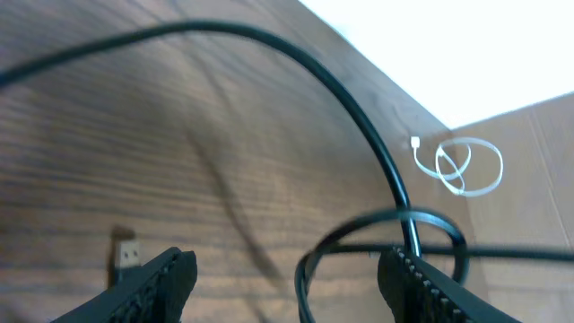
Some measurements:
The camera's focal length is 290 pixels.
how far is it pixel (x=21, y=91) to pixel (x=391, y=56)
Give it in inches. Number only.
=> 19.0
Find the distance between pixel (x=391, y=56) and the camera. Give it in inches. Number only.
=> 19.3
Depth to pixel (x=52, y=257), please. Give it in inches. Number only.
=> 5.3
What's the depth of pixel (x=249, y=21) in this frame in inches? Number only.
=> 11.2
